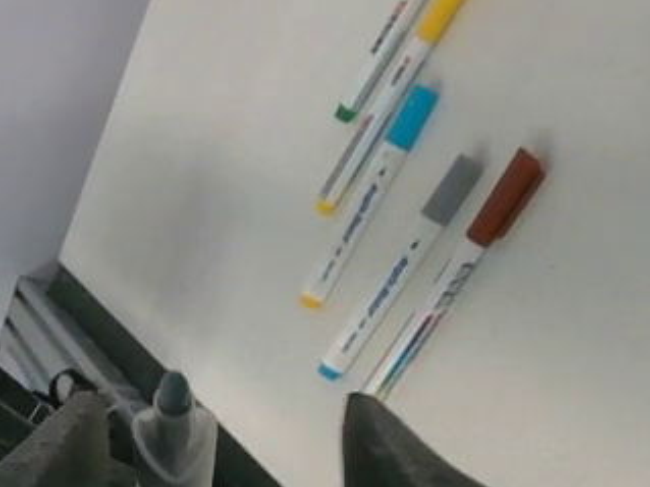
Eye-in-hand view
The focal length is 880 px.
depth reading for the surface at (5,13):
28.8in
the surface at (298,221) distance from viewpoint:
19.2in
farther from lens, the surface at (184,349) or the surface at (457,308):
The surface at (184,349)
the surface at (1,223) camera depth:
31.2in
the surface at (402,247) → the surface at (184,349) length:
7.6in
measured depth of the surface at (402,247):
16.4in
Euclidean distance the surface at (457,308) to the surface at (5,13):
20.7in
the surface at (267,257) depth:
19.8in
